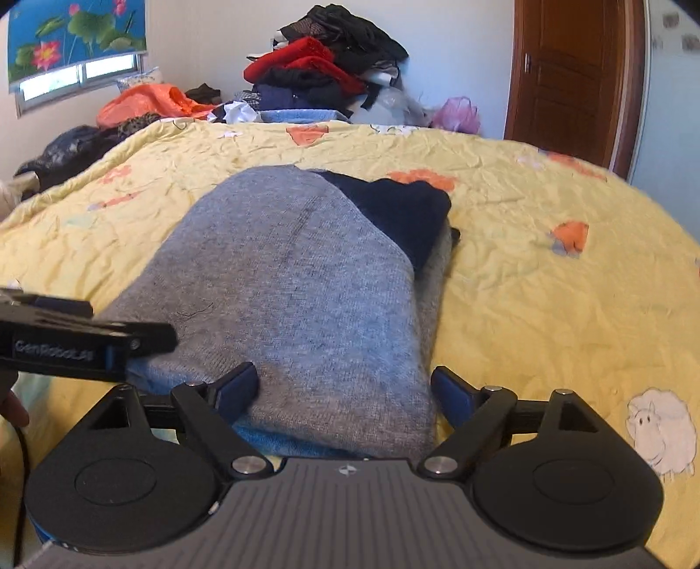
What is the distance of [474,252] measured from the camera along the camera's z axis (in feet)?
0.839

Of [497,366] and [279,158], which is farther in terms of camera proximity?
[279,158]

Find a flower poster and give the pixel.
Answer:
(74, 40)

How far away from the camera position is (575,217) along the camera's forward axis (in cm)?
32.3

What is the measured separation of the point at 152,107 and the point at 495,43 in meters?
2.118

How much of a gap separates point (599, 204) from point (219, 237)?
1.659 feet

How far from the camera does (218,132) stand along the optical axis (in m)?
0.644

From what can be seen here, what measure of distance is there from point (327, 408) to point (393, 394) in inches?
1.04

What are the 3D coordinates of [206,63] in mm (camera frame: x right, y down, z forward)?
(-1206, -1976, 2091)

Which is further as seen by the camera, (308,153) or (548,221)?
(308,153)

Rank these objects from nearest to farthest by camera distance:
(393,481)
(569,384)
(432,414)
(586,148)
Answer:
(393,481) → (432,414) → (569,384) → (586,148)

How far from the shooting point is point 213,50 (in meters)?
2.005

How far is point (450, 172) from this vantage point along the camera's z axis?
1.427ft

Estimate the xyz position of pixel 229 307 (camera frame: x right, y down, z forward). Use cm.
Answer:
(-6.4, 0.8, 17.0)

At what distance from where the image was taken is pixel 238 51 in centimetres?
198.8

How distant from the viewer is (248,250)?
0.669ft

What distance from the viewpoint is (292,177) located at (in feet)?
0.896

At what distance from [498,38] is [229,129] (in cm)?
207.3
